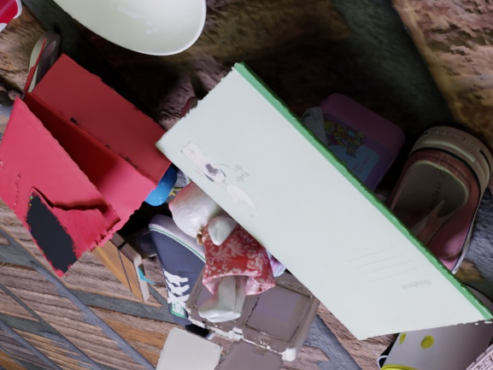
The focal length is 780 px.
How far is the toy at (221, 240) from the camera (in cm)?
73.2
